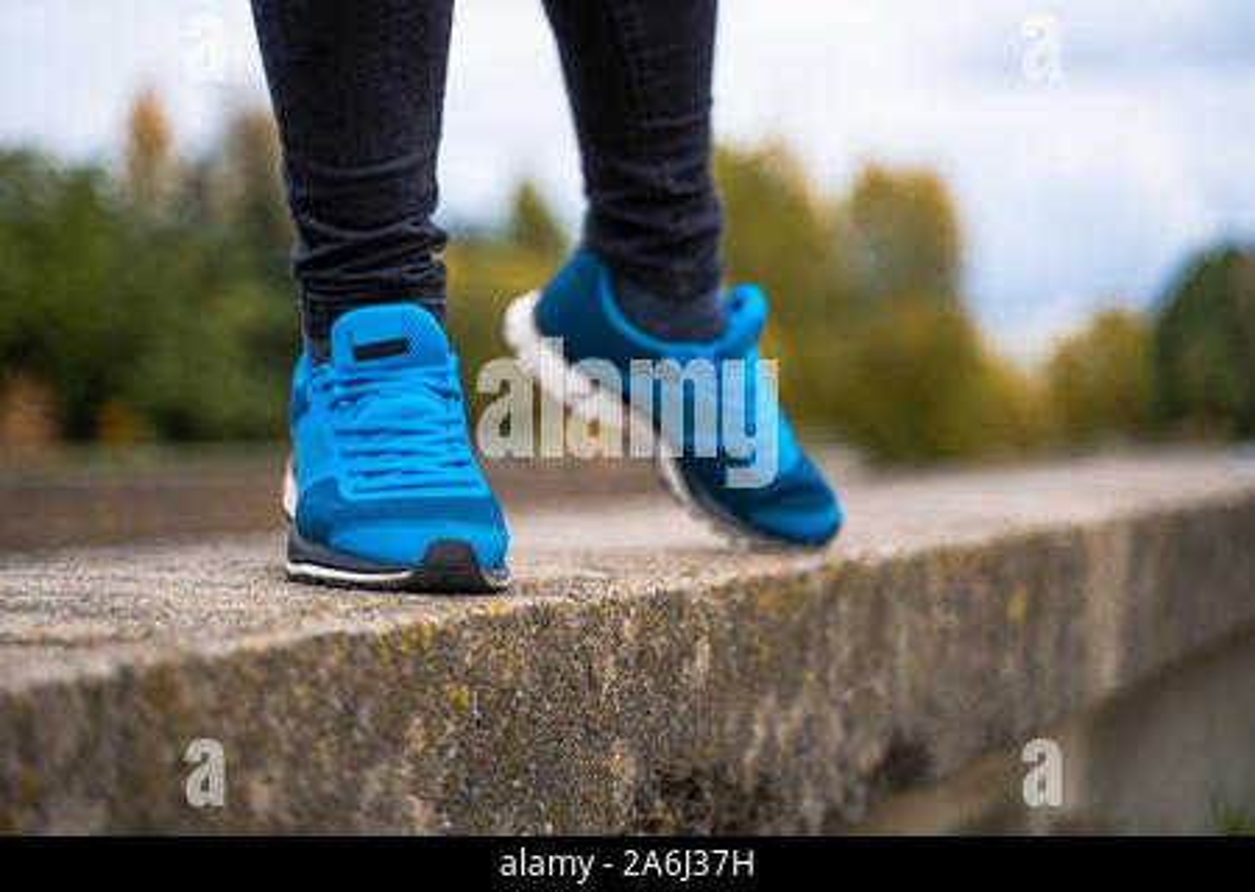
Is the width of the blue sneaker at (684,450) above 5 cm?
yes
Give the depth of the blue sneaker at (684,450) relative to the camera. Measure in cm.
112.8 cm
